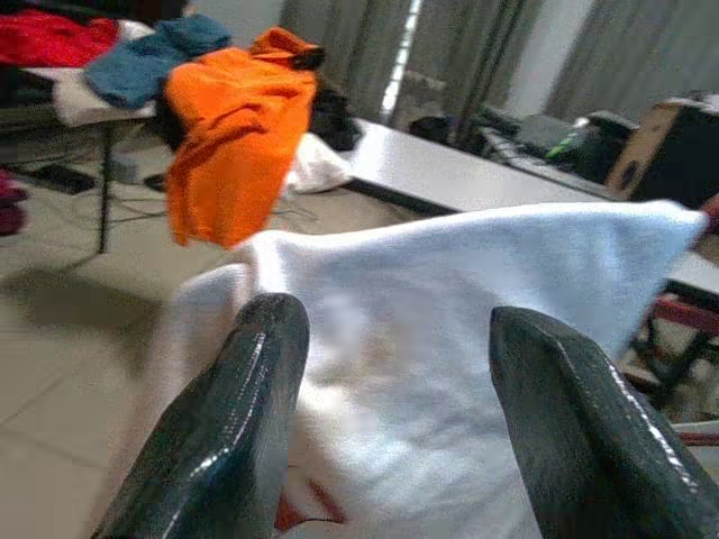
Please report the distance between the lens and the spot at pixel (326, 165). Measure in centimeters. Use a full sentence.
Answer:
The distance between the lens and the spot at pixel (326, 165) is 75.2 cm.
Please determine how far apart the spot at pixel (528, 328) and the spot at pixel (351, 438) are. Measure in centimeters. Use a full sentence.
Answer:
As the crow flies, the spot at pixel (528, 328) to the spot at pixel (351, 438) is 6.4 cm.
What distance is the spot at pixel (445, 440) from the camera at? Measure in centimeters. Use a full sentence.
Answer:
From the viewpoint of this photo, the spot at pixel (445, 440) is 14.4 cm away.
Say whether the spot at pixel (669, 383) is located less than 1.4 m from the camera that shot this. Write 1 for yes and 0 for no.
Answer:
1
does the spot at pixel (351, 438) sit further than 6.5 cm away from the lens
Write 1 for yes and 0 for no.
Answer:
1
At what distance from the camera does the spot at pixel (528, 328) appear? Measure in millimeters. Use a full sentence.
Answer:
The distance from the camera to the spot at pixel (528, 328) is 85 mm.
